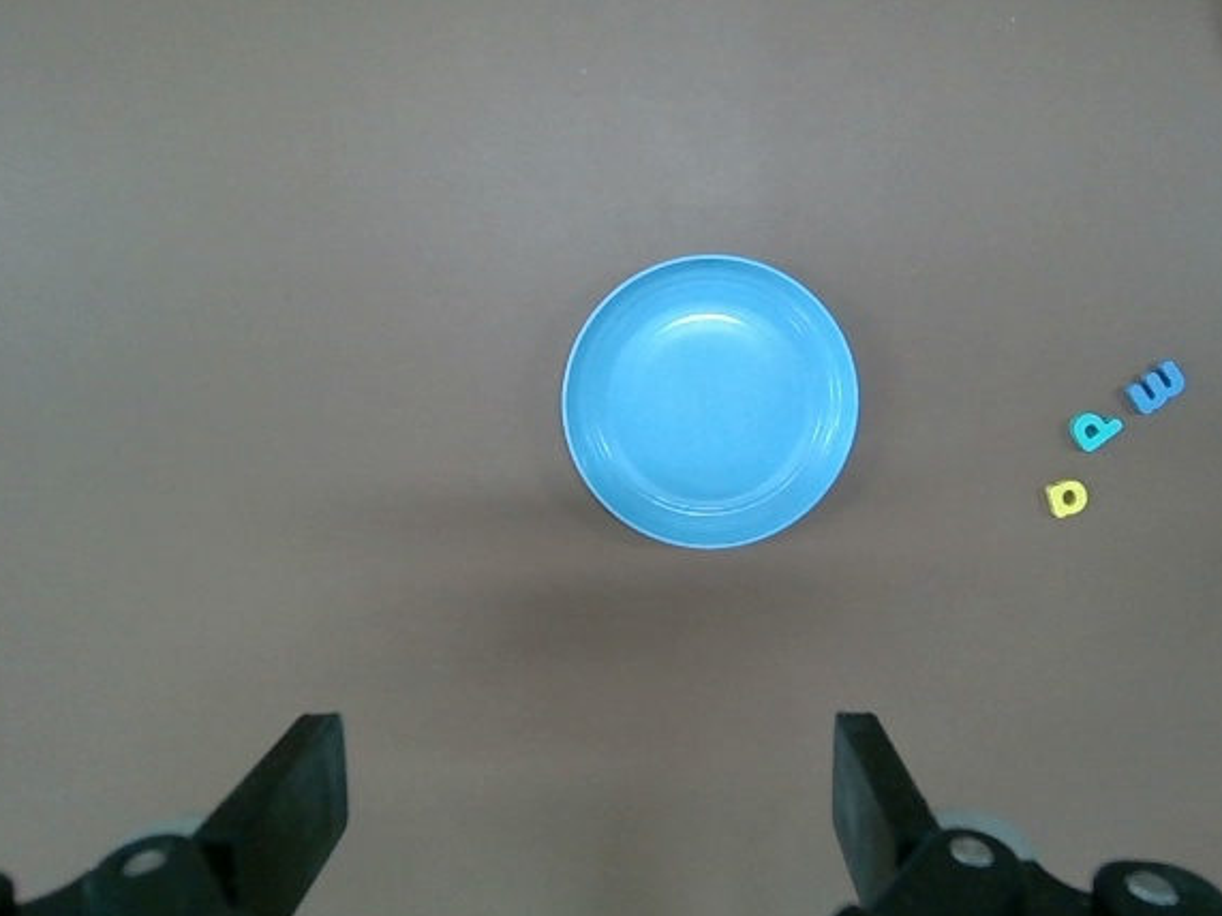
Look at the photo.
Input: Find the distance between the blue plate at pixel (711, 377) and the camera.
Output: about 56.8 cm
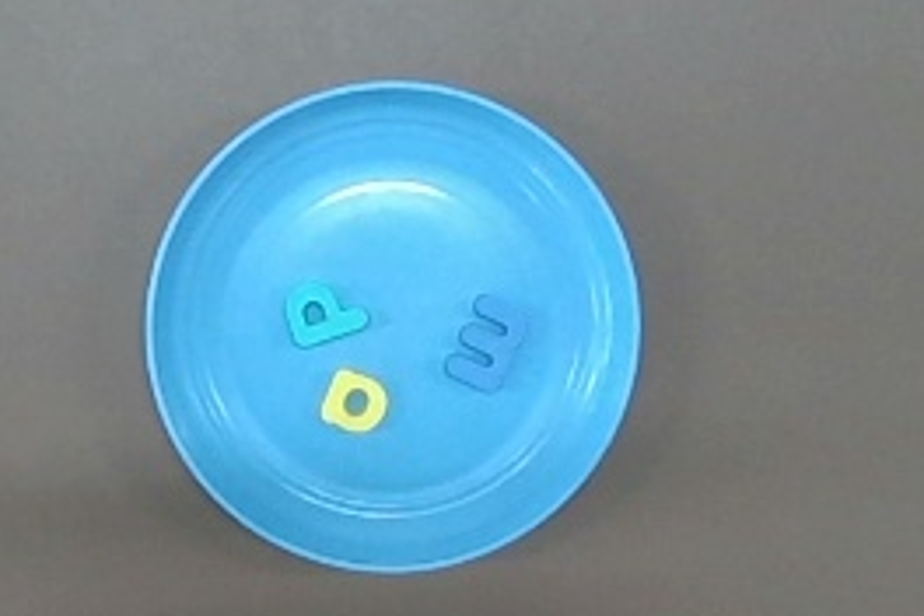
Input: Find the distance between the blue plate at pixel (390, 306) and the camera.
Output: about 55.8 cm
